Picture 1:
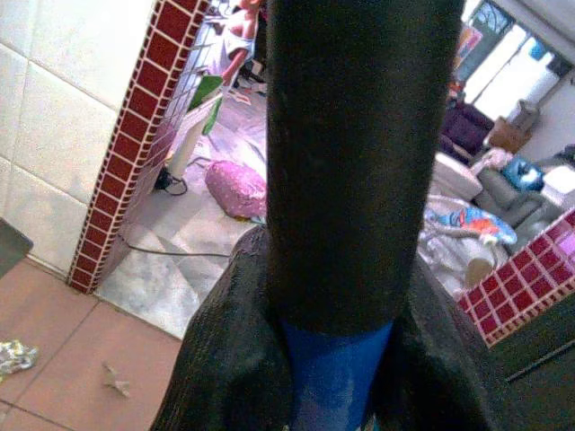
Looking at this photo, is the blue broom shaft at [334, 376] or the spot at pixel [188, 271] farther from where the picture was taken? The spot at pixel [188, 271].
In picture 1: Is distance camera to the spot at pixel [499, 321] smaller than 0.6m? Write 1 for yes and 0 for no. 0
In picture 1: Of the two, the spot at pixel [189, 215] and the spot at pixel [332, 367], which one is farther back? The spot at pixel [189, 215].
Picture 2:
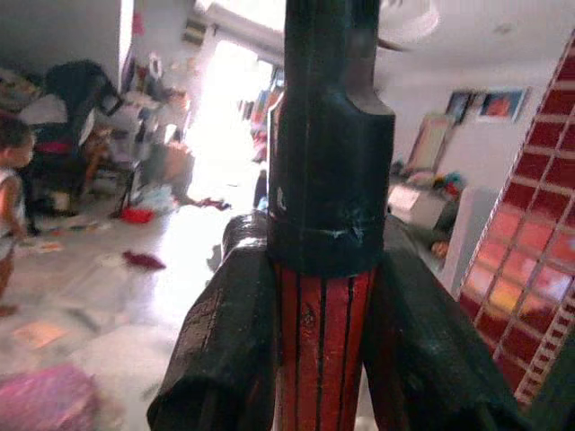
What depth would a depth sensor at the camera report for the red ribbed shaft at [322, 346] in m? 0.072m.
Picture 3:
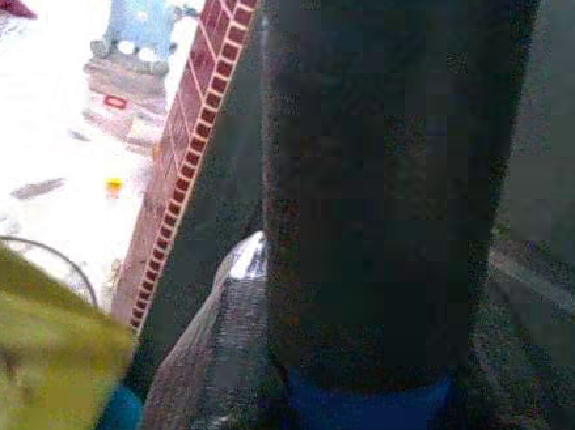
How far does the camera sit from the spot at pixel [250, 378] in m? 0.060m.
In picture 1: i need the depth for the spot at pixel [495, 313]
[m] 0.867m.
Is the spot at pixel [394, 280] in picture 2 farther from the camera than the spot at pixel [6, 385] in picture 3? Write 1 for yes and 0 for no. 0
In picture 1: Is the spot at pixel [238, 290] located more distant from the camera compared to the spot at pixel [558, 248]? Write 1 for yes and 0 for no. 0
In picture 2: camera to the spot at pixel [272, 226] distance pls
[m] 0.069m.
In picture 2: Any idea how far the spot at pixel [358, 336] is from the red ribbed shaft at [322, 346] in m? 0.007m.
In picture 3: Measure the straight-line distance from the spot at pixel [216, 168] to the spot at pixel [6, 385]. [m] 0.317m.
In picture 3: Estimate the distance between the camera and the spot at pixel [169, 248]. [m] 0.652m.
